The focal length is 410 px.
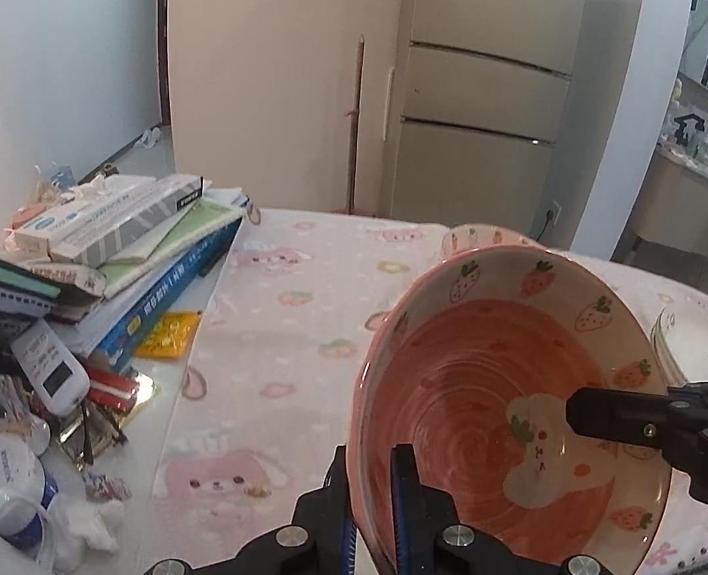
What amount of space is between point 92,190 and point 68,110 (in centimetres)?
273.0

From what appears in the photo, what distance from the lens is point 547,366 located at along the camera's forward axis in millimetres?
146

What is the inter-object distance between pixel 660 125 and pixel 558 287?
162.0 centimetres

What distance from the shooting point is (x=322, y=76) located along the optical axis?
4.819 feet

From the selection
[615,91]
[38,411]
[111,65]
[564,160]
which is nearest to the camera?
[38,411]

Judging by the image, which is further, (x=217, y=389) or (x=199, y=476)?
(x=217, y=389)

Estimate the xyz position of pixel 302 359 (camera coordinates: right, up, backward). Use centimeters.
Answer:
(-4.1, -5.6, -31.7)

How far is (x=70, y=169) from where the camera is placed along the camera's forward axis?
2.208 meters

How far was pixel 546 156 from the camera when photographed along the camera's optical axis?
1.206 meters

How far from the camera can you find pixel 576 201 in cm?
145.6

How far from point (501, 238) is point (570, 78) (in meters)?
1.035

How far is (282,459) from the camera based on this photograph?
243 millimetres

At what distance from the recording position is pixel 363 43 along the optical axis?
1.201 meters

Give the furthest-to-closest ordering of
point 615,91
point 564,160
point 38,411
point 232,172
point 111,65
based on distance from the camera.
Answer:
point 111,65 > point 232,172 > point 564,160 > point 615,91 > point 38,411

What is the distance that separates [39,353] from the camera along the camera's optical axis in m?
0.238

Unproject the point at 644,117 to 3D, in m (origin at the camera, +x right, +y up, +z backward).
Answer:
(1.051, 0.688, -1.136)

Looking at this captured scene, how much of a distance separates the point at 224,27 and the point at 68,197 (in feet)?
4.480

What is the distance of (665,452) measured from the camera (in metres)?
0.088

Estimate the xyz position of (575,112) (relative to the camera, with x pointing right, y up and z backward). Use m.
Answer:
(0.903, 0.775, -1.417)

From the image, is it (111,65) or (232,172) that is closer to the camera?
(232,172)

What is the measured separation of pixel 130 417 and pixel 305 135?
154.7 centimetres

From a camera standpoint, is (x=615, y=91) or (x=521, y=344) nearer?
(x=521, y=344)

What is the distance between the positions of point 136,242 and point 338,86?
54.04 inches
